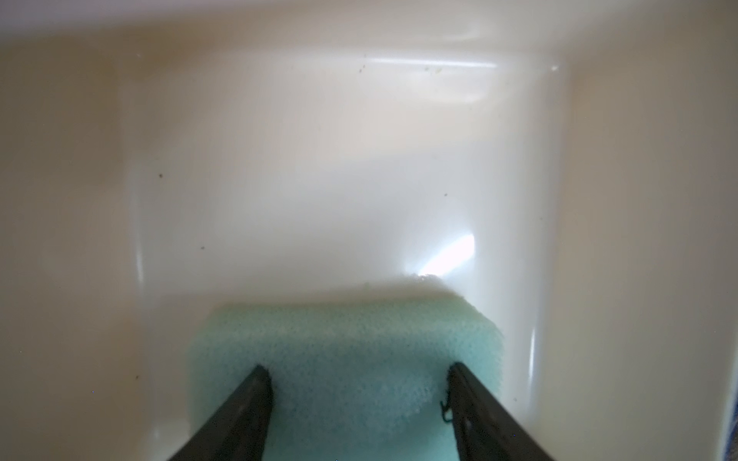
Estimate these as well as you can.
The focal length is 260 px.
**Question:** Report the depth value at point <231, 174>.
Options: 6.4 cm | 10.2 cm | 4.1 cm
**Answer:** 10.2 cm

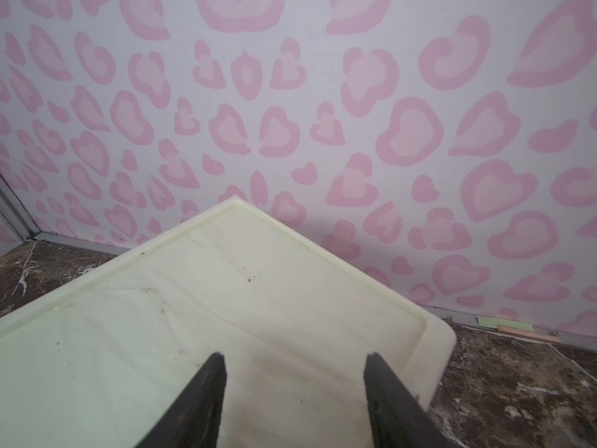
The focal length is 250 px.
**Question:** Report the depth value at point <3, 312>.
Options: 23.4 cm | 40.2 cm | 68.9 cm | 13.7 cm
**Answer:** 40.2 cm

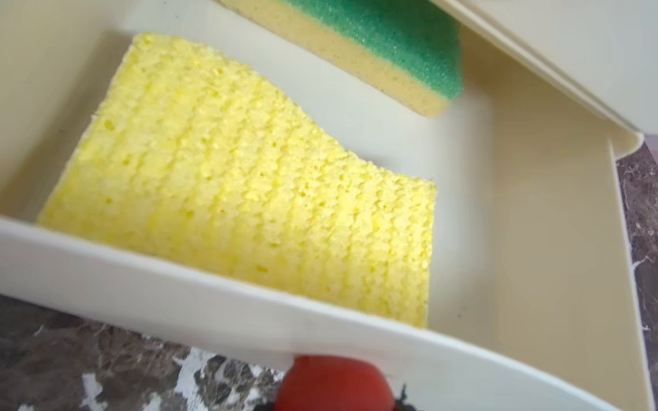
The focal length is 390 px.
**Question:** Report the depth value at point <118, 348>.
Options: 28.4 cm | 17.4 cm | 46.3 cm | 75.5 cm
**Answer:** 17.4 cm

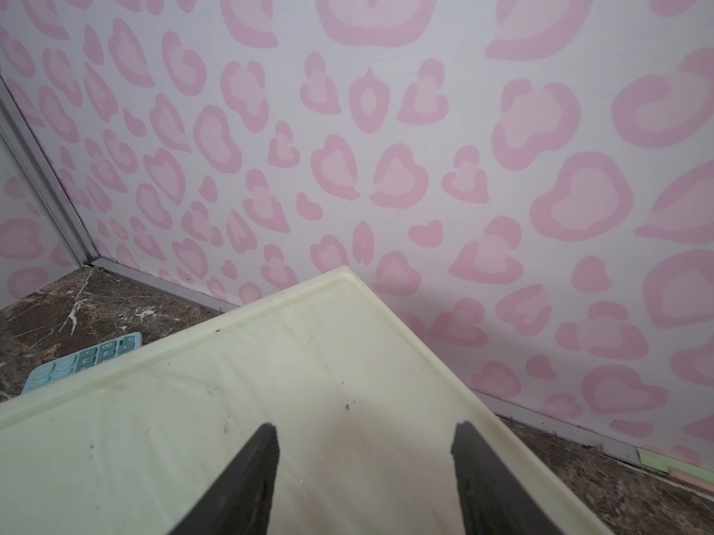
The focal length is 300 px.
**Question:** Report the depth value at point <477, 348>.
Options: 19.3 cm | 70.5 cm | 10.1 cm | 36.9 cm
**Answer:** 36.9 cm

